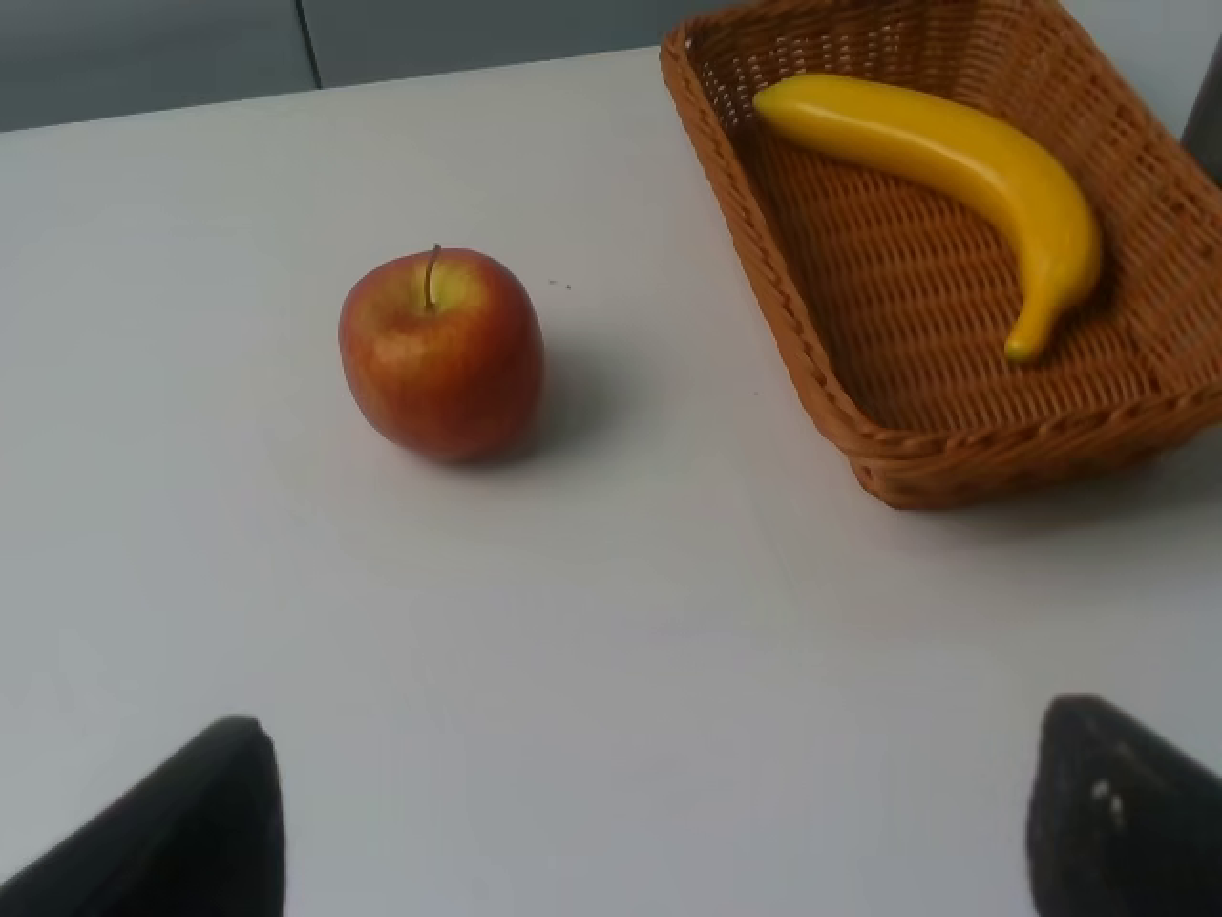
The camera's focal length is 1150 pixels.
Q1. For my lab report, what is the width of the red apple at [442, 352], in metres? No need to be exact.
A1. That'd be about 0.07 m.

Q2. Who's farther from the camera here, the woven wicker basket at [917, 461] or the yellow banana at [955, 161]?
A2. I'd go with the yellow banana.

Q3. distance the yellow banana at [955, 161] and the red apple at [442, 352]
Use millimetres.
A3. I get 252 mm.

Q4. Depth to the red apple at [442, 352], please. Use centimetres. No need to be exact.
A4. Approximately 41 cm.

